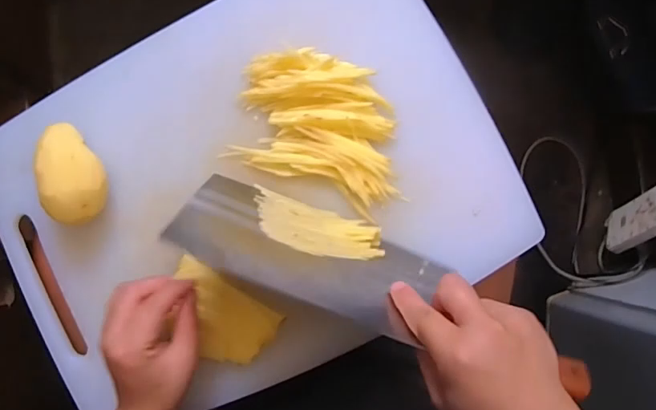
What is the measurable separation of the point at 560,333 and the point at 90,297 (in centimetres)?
69.7

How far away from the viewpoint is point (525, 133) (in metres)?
0.817

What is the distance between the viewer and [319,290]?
296mm

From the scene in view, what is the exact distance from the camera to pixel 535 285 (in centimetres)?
80.4

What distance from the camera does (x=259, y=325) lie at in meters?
0.387

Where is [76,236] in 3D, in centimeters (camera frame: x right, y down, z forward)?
(-21.3, 3.2, 38.7)

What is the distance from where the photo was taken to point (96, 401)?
397mm

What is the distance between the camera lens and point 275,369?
39.9 cm

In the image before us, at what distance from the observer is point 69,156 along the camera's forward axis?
1.141ft

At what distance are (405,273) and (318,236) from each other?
0.231 feet

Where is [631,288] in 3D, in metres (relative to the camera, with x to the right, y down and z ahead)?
(0.482, 0.144, 0.661)

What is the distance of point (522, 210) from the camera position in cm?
40.3

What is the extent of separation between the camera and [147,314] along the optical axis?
32.1 cm

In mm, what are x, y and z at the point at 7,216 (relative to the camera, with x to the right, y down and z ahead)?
(-293, 19, 390)

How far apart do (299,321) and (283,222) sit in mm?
92
